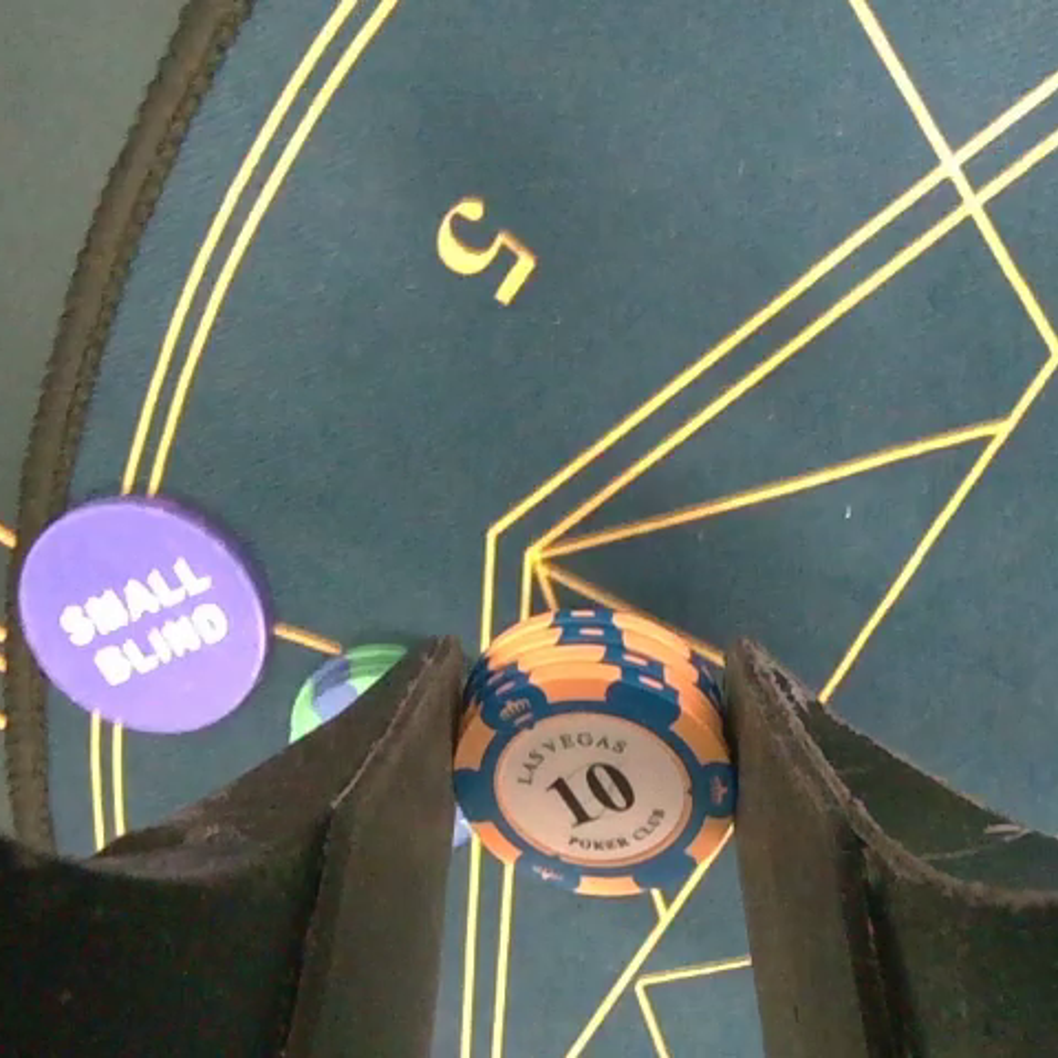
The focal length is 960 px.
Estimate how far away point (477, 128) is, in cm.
15.1
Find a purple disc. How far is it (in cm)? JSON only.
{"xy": [148, 627], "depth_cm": 18.0}
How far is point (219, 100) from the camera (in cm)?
15.3
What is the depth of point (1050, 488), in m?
0.164
